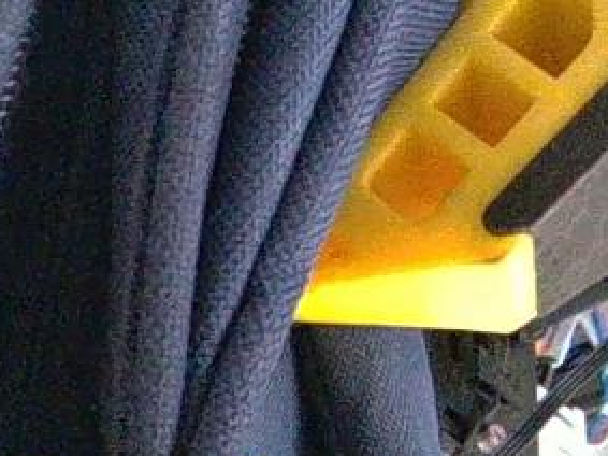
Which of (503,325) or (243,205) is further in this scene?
(503,325)

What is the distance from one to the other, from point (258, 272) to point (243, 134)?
0.013 metres

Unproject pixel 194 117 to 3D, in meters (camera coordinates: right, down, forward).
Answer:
(-0.010, -0.010, 0.079)

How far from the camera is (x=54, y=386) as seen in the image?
0.299 ft

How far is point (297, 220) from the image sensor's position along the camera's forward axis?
3.26 inches

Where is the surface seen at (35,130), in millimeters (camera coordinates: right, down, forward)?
(-28, -10, 85)

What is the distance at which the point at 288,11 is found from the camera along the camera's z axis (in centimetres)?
8.3

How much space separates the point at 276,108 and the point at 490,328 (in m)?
0.056

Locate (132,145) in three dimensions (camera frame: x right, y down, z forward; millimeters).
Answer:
(-17, -8, 81)

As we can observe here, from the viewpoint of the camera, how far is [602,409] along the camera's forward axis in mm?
464

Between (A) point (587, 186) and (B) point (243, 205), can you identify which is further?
(A) point (587, 186)

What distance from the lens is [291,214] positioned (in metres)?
0.083

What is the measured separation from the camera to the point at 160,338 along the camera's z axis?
0.254 feet

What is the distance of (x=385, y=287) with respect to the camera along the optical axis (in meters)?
0.112

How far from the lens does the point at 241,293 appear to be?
0.265 feet

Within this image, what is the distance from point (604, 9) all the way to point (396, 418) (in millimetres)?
58

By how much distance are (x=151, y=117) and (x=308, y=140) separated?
0.016 m

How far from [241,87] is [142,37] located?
11mm

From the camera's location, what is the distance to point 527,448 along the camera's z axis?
388 millimetres

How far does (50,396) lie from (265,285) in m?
0.029

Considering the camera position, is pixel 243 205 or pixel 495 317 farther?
pixel 495 317
